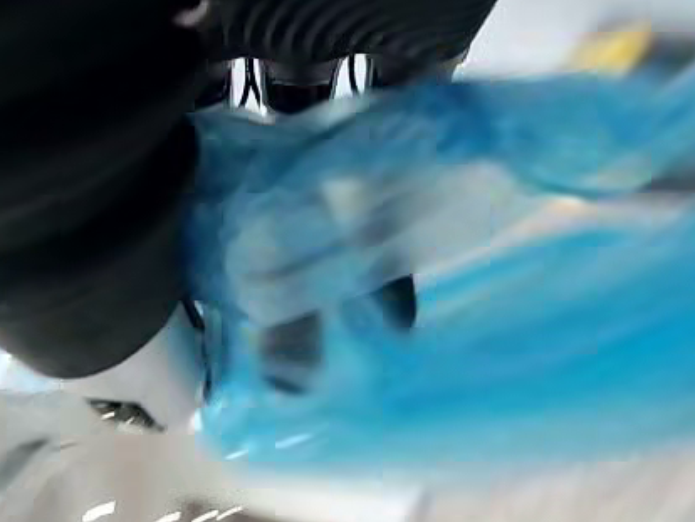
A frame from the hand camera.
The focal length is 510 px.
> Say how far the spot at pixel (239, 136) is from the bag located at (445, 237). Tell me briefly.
From the spot at pixel (239, 136) to the bag located at (445, 237) it is 51 mm.
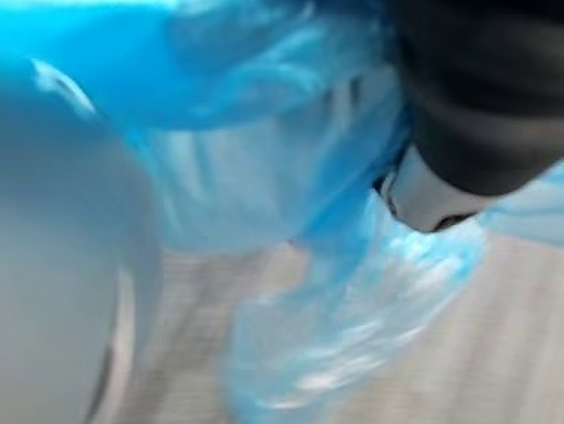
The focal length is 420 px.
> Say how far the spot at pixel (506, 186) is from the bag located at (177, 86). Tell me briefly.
From the spot at pixel (506, 186) to the bag located at (177, 86) it is 63 mm.
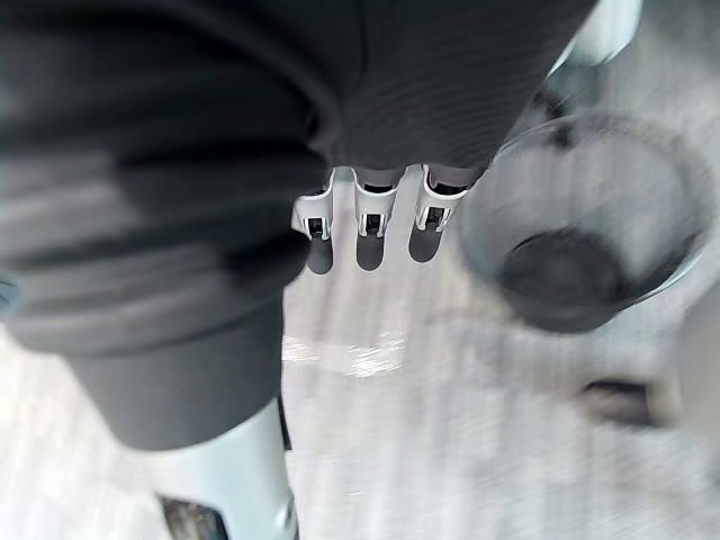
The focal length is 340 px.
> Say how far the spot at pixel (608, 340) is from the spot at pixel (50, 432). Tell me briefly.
From the spot at pixel (608, 340) to the spot at pixel (50, 432) it is 1634 mm.
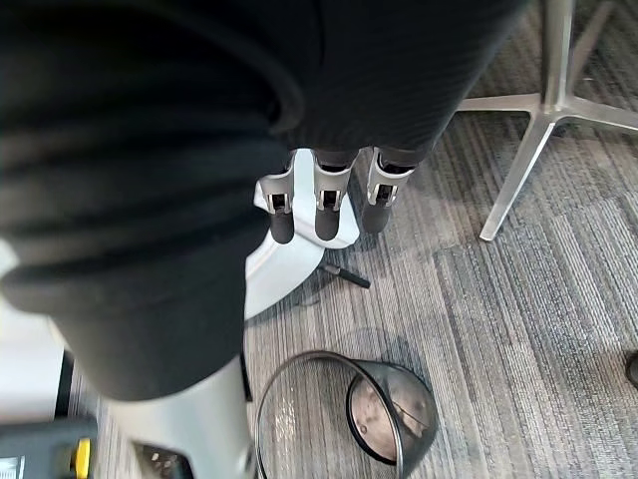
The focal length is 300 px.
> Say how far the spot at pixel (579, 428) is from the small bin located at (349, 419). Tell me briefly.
From the spot at pixel (579, 428) to the small bin located at (349, 419) it is 356 mm.
